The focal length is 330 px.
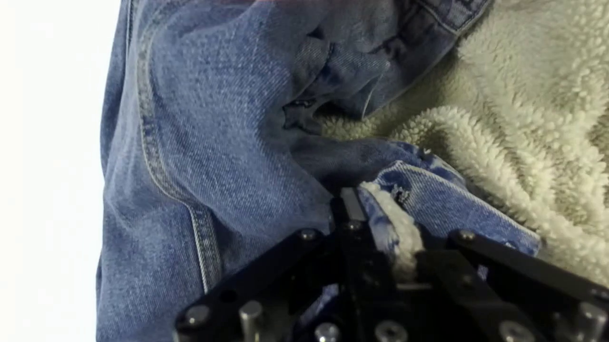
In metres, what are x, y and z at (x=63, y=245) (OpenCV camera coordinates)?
(-0.238, 0.076, 0.329)

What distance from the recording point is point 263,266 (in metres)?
0.103

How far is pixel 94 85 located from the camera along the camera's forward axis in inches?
13.03

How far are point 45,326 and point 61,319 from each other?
0.019 metres

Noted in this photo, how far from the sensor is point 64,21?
1.111 feet

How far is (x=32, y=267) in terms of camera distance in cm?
33.2

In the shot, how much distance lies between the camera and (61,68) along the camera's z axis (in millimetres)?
337

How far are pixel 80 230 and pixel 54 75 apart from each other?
16.3cm

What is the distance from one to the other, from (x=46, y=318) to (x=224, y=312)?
35.4 centimetres

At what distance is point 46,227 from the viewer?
1.089ft

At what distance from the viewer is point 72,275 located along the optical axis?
326 millimetres

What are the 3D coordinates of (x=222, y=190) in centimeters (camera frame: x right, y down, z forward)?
(-3.4, 0.9, 14.5)

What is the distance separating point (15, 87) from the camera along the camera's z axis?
13.49 inches

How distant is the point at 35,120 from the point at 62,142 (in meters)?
0.039

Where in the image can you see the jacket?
(214, 118)
